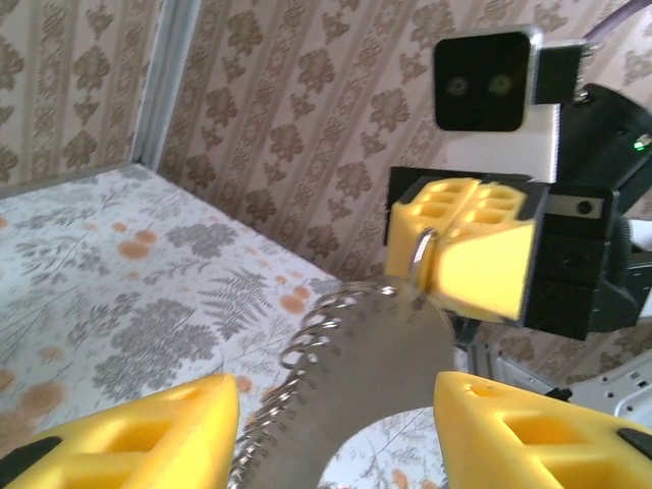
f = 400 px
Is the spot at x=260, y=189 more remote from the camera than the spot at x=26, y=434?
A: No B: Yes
B: Yes
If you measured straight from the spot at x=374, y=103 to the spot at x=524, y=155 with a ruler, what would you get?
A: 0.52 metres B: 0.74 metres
A: 0.52 metres
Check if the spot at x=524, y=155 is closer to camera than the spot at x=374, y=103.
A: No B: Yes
B: Yes
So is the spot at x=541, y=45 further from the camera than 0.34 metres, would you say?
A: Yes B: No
B: No
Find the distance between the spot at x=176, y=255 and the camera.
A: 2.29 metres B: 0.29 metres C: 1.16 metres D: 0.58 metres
D: 0.58 metres
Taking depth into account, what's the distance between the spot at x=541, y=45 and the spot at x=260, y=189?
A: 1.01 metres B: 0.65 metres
B: 0.65 metres
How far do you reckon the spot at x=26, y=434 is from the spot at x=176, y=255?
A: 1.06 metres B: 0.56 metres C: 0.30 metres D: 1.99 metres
C: 0.30 metres
